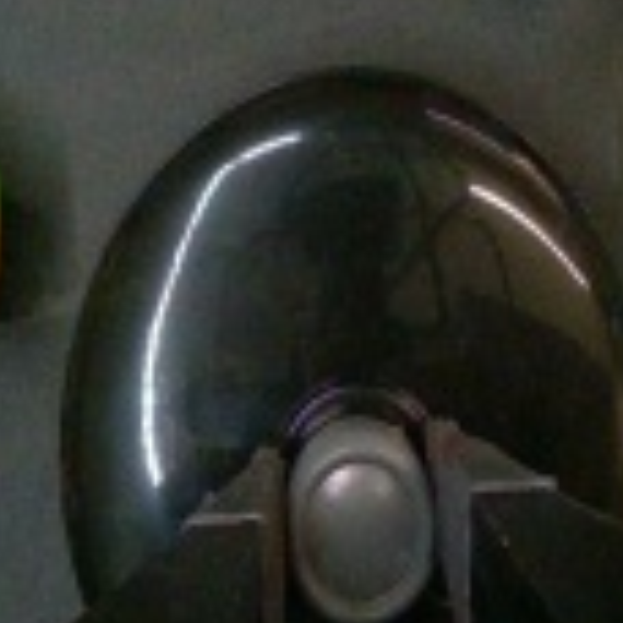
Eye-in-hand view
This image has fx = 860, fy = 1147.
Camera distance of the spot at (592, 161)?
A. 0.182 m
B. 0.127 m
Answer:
A.
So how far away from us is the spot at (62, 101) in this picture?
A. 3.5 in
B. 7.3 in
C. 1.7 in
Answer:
B.
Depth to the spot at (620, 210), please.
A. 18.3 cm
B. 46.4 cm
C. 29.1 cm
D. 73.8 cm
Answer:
A.
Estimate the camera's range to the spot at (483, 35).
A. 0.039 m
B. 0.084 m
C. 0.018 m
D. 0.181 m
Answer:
D.
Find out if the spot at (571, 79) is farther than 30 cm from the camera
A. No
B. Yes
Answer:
A.
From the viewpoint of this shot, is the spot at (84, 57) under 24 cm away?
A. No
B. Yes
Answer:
B.
